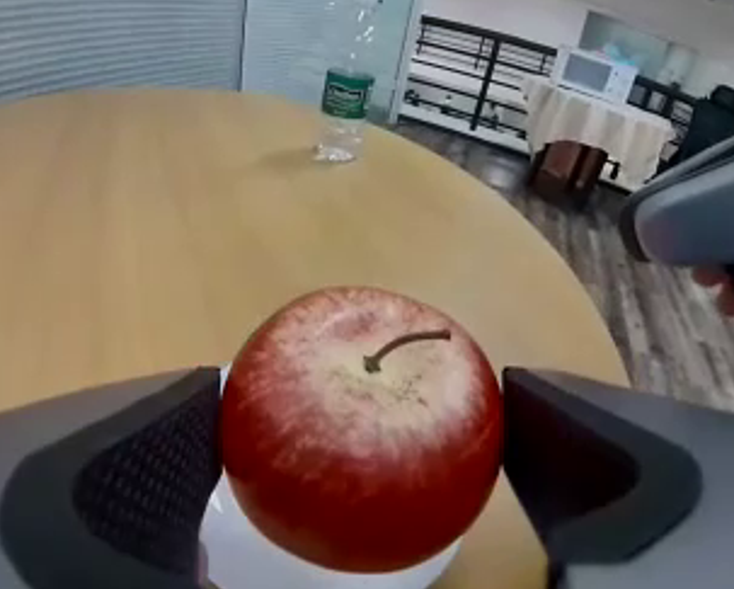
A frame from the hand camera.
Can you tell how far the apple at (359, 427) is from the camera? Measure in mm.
68 mm.
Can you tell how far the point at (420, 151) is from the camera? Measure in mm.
558 mm.
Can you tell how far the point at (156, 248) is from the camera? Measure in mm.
282 mm.
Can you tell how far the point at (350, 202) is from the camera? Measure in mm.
394 mm.
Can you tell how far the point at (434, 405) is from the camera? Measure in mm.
73 mm.
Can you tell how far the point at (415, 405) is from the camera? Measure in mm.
72 mm.
